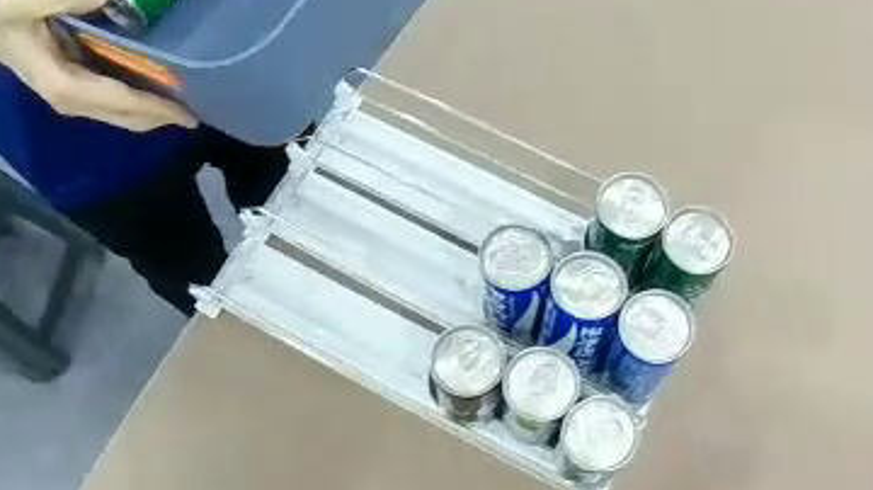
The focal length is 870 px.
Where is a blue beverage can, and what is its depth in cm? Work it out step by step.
Location: (585, 280)
Endpoints: (567, 351), (600, 252)
Apparent size = sqrt((600 - 567)^2 + (351 - 252)^2) = 104 px
Physical size: about 7.5 cm
Depth = focal length * physical size / apparent size = 870 * 7.5 / 104 = 62.7 cm
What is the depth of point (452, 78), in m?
0.796
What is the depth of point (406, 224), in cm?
75.0
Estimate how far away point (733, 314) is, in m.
0.735
